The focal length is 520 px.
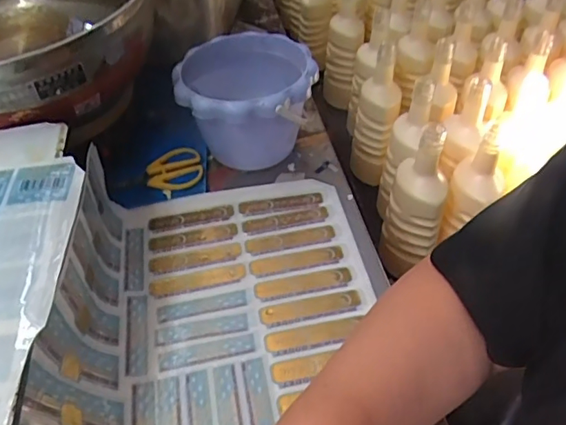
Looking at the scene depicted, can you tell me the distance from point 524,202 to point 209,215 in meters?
0.341

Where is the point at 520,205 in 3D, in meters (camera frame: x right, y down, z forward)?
(0.153, -0.004, 0.332)

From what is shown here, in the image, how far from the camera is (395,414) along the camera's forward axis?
291 millimetres

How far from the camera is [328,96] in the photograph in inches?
46.59

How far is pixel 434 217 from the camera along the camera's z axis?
0.707 meters

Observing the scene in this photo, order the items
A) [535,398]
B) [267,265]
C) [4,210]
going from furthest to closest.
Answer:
[267,265] > [4,210] > [535,398]

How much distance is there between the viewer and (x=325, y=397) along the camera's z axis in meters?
0.277

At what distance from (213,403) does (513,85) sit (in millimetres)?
724

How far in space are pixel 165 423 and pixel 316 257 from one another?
0.687 feet

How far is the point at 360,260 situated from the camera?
512 mm

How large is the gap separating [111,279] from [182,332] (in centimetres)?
9.2

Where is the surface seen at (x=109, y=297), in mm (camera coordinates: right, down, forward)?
(-164, 81, 491)

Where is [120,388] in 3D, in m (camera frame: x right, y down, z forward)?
(-0.135, 0.146, 0.430)

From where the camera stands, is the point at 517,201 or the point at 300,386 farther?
the point at 300,386

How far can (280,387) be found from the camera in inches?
16.91

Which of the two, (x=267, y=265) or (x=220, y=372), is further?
(x=267, y=265)

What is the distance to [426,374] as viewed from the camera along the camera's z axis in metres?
0.309

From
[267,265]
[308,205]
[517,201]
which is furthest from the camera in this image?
[308,205]

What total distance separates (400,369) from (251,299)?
0.699 ft

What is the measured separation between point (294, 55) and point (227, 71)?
92 mm

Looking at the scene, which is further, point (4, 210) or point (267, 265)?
point (267, 265)

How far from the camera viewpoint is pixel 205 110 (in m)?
0.530

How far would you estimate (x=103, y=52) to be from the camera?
477 millimetres
